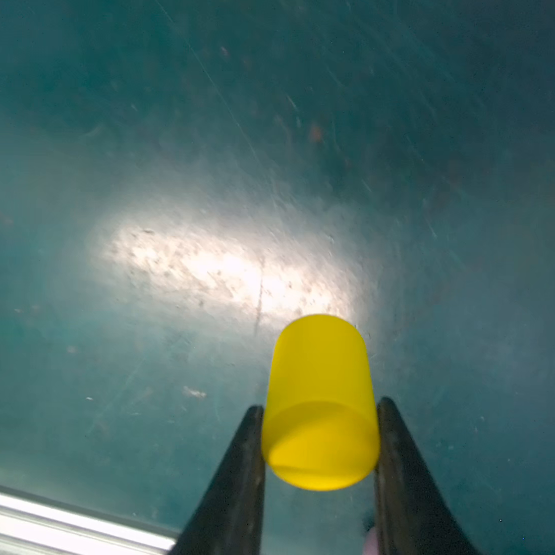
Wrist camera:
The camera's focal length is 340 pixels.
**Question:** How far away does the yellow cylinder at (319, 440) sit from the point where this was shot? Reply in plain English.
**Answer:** The yellow cylinder at (319, 440) sits about 0.079 m away.

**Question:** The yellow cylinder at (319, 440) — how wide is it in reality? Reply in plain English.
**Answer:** Approximately 0.027 m.

